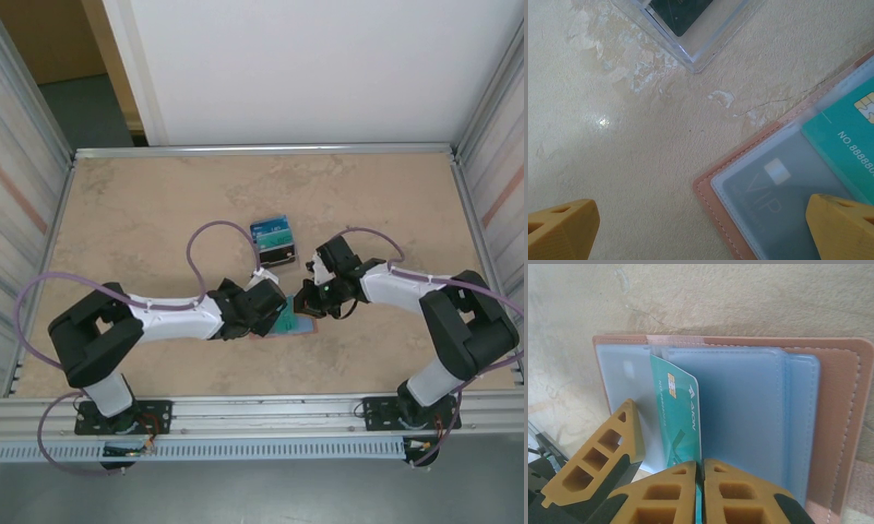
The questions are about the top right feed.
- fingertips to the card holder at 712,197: 2.3 cm
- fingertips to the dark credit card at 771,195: 3.7 cm
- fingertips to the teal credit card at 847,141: 7.1 cm
